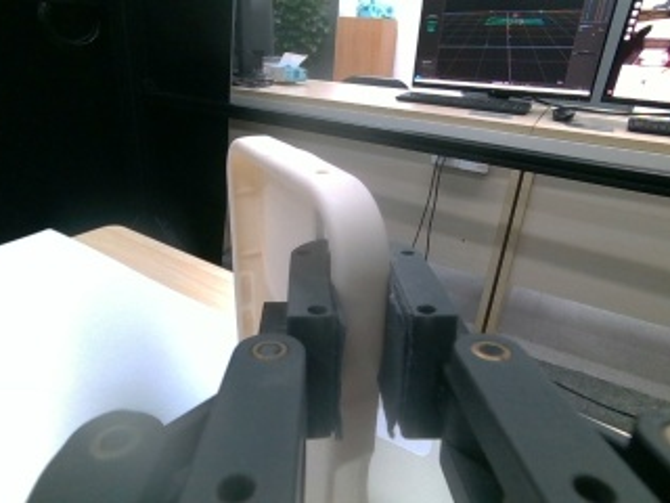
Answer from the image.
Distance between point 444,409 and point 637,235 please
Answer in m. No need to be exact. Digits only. 1.4
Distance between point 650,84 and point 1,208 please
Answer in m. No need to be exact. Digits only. 1.9
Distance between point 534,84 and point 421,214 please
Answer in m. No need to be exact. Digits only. 0.6
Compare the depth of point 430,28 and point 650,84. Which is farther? point 430,28
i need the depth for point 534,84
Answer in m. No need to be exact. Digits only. 1.5
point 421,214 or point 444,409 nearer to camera point 444,409
